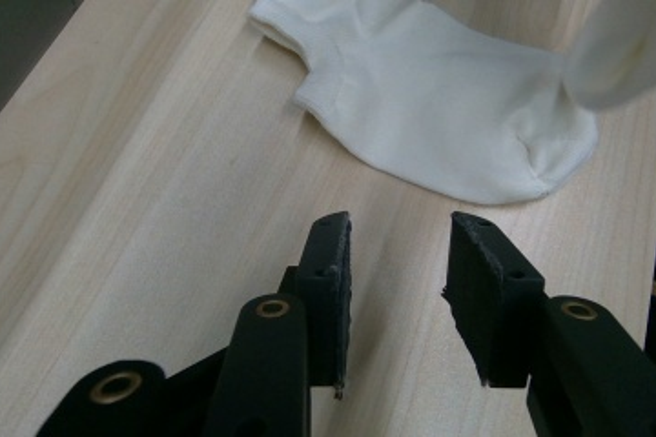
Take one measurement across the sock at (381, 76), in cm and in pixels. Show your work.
True size ≈ 14.7 cm
Edges: (262, 29), (585, 159)
Apparent size = √((585 − 262)² + (159 − 29)²) = 348 px
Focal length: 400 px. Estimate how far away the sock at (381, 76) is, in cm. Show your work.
Depth = focal length × true size ÷ apparent size = 400 × 14.7 ÷ 348 = 16.9 cm
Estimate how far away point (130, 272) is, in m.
0.133
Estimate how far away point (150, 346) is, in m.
0.128
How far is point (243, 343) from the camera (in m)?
0.061
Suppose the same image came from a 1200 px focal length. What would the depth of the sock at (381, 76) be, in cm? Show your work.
Depth = focal length × true size ÷ apparent size = 1200 × 14.7 ÷ 348 = 50.7 cm
